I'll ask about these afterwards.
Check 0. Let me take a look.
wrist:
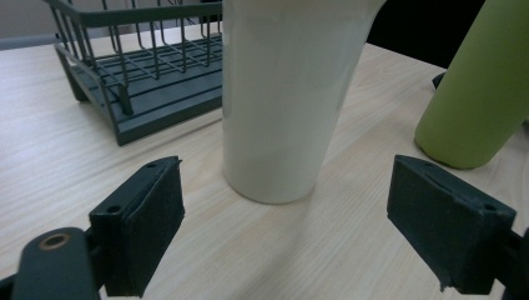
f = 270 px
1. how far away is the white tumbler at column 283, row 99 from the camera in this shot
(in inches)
6 inches
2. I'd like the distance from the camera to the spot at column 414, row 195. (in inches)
3 inches
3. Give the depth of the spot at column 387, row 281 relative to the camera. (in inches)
6 inches
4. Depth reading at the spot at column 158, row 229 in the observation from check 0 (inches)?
3 inches
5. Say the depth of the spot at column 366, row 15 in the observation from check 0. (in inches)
5 inches
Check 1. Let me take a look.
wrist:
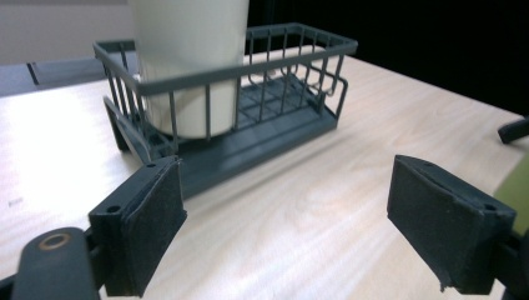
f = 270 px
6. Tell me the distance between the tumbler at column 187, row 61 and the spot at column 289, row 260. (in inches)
6 inches
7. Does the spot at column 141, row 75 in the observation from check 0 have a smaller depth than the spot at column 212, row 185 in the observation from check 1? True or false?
false
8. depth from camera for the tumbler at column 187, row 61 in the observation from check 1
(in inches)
7 inches
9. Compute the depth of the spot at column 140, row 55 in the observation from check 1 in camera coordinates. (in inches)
7 inches
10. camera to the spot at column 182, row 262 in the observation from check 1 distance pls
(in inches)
7 inches
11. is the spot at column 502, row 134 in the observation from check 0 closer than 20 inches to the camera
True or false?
true
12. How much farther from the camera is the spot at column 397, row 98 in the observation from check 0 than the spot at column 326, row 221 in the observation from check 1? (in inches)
6 inches
